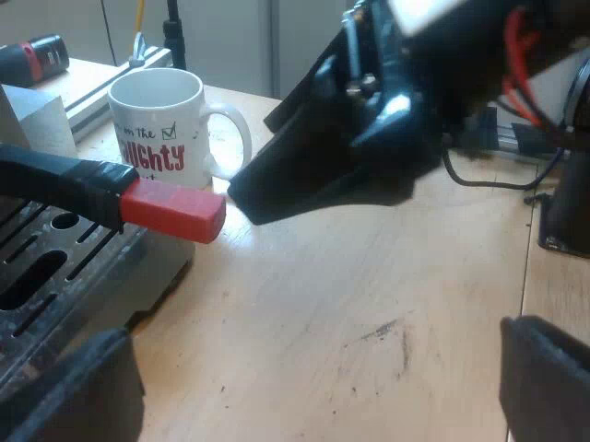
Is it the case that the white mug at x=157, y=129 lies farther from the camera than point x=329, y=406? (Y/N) Y
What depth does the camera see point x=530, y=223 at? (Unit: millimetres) 500 millimetres
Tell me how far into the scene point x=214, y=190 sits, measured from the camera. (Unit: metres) 0.532 metres
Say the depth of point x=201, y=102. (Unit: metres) 0.482 metres
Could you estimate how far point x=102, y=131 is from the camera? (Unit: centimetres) 60.3 centimetres
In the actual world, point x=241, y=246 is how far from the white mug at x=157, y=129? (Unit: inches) 4.7 inches
